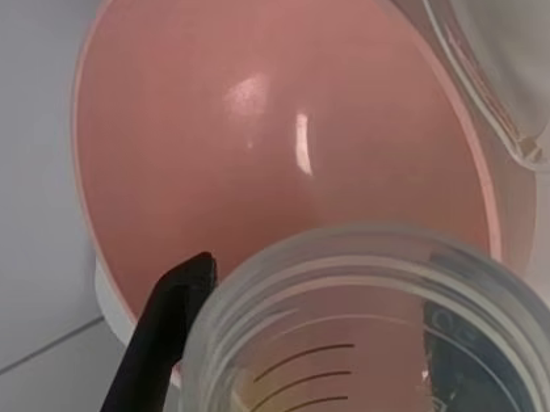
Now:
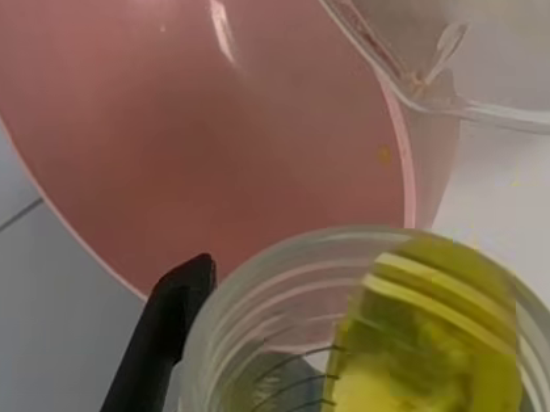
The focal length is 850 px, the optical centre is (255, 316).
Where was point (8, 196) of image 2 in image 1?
[62, 316]
